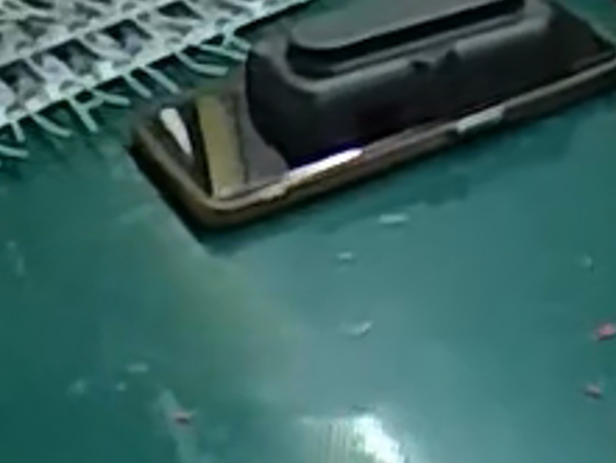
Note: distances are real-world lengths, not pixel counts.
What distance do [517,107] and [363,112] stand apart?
0.053 m

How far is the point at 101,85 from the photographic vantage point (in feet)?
1.984

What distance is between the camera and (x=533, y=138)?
548 millimetres

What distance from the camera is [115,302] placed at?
0.504 m

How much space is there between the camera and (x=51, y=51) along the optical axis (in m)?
0.607

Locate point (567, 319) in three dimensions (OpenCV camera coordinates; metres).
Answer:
(0.074, 0.025, 0.465)

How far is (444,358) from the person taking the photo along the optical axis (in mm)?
460

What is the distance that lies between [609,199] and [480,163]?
51 mm

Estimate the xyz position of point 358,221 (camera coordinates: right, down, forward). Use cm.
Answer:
(1.6, -0.3, 52.3)

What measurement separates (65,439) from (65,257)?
87 millimetres

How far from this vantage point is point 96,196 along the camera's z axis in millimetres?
550

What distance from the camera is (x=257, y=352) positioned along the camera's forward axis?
473mm

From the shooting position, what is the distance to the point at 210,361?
47.2 cm

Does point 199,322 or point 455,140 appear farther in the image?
point 455,140

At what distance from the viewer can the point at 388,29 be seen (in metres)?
0.541

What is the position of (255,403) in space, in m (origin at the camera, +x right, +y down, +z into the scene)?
(-0.015, 0.048, 0.453)

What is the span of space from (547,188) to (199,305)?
0.121 m

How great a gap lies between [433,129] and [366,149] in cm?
2.4

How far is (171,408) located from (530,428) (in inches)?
3.95
